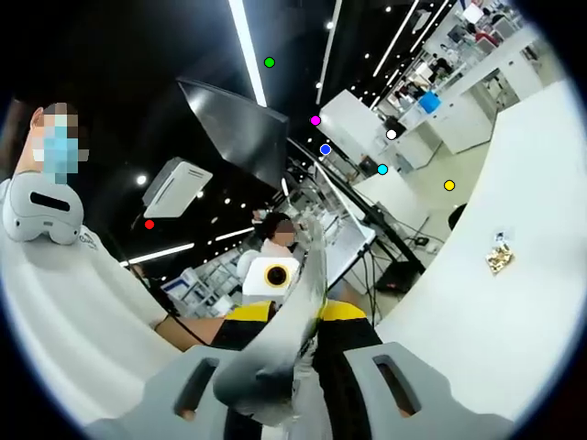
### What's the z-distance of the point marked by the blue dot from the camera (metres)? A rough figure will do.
5.3 m

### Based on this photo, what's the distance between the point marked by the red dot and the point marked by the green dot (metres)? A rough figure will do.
3.2 m

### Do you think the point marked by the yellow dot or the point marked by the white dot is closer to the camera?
The point marked by the yellow dot

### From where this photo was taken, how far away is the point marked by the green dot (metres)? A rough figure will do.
2.1 m

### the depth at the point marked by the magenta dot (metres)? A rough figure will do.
4.8 m

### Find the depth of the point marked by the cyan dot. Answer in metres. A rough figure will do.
4.1 m

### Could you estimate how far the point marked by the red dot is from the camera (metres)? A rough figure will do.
2.7 m

